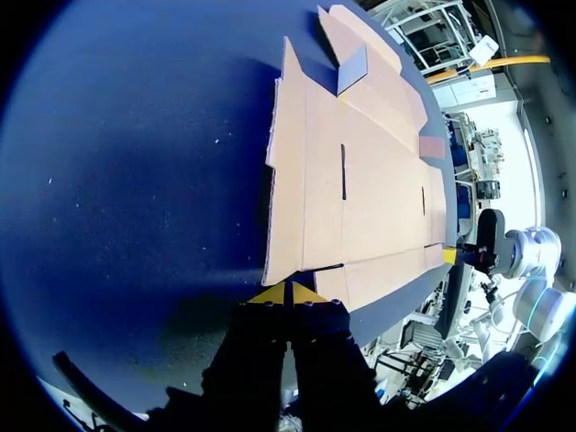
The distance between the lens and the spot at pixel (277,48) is 4 in.
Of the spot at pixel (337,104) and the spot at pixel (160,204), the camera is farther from the spot at pixel (337,104).
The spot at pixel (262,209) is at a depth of 4 in.
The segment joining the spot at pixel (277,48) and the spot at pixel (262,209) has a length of 5 in.
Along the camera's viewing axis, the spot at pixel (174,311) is 3 in out.
